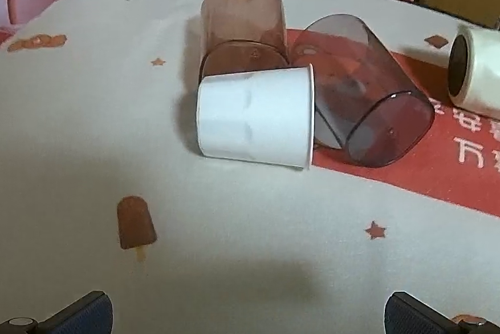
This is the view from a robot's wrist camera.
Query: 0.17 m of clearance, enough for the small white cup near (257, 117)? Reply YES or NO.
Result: YES
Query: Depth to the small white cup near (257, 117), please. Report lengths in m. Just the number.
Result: 0.233
